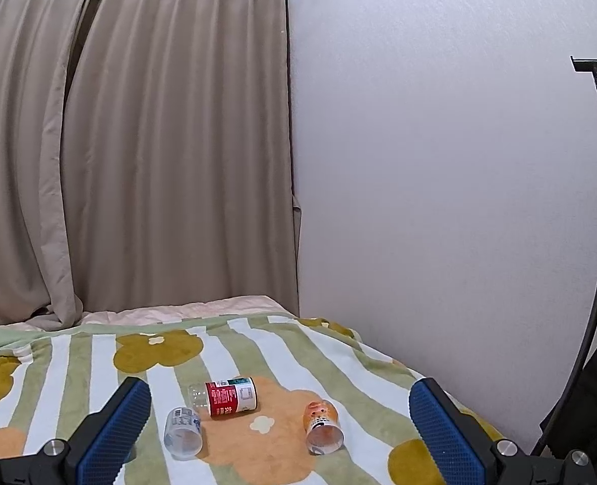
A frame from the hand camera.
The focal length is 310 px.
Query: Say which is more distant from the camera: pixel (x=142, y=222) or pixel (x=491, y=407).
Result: pixel (x=142, y=222)
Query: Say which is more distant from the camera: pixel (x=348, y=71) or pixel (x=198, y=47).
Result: pixel (x=198, y=47)
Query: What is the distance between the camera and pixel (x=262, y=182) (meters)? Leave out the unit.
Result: 1.311
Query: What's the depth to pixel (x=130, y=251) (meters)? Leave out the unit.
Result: 1.148
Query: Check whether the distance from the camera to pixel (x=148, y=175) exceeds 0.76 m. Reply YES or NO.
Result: YES
